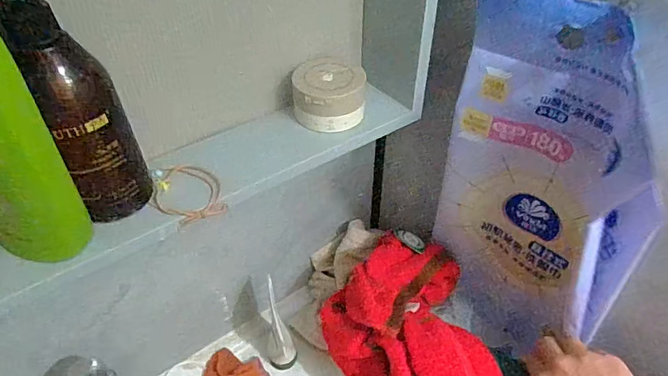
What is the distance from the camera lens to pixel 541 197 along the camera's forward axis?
427 millimetres

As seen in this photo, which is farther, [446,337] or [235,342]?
[235,342]

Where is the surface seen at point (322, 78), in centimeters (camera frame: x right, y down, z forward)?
(-1.0, -9.9, 42.0)

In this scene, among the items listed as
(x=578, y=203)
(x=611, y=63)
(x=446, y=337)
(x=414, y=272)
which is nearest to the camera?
(x=611, y=63)

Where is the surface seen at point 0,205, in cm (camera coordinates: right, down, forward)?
(-20.5, 1.1, 28.3)

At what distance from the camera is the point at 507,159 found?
16.96 inches

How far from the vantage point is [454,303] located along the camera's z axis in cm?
54.2

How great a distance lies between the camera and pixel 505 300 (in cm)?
51.4

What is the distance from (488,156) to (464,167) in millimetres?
30

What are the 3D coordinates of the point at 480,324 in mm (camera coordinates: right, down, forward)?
(169, 158, 533)

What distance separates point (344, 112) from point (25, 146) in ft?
0.80

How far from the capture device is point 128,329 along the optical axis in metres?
0.51

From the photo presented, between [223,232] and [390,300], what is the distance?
0.667 feet

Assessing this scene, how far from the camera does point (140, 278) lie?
0.49 m

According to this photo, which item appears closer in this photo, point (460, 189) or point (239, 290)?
point (460, 189)

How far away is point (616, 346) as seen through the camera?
0.43 metres

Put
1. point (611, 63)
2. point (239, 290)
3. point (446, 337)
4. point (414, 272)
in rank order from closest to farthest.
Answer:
point (611, 63), point (446, 337), point (414, 272), point (239, 290)

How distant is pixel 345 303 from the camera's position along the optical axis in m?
0.50

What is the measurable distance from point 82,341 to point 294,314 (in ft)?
0.92

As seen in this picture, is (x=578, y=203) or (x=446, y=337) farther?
(x=446, y=337)

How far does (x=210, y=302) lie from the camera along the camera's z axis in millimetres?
574

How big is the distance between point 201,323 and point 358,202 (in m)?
0.26

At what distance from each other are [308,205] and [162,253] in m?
0.19
